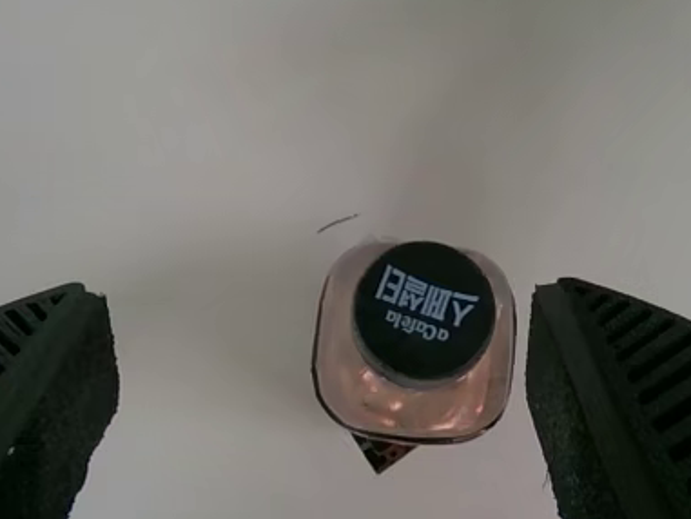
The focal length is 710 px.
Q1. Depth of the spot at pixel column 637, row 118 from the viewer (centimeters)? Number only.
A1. 37.8

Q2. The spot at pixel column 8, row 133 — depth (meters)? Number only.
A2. 0.391

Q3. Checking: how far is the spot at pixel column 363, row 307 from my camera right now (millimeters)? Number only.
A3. 197

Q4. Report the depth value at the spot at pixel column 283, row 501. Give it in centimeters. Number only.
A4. 33.8

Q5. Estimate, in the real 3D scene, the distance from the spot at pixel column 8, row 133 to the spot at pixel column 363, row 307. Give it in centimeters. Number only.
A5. 28.4

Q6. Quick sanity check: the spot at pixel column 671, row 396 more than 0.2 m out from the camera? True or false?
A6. false

